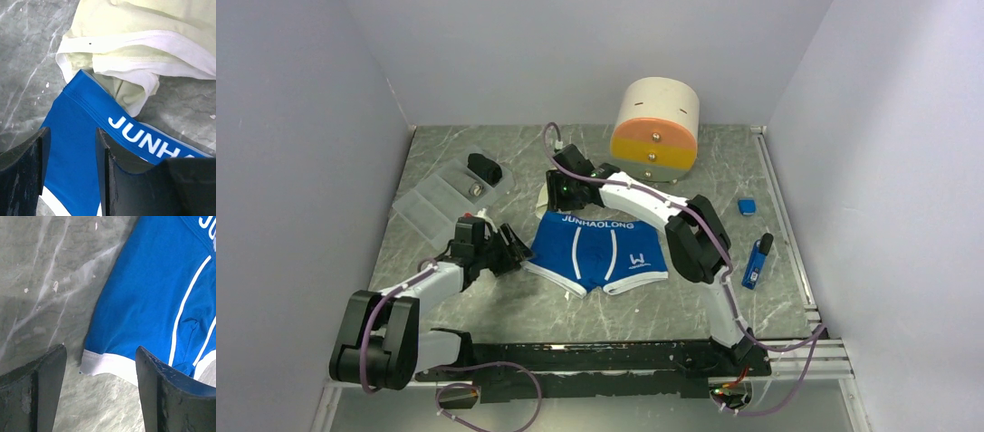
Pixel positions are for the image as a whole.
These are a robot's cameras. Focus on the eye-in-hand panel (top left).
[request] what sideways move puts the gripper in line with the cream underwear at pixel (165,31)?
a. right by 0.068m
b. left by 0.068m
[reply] a.
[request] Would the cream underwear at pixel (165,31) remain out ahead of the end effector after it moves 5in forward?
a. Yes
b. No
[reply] b.
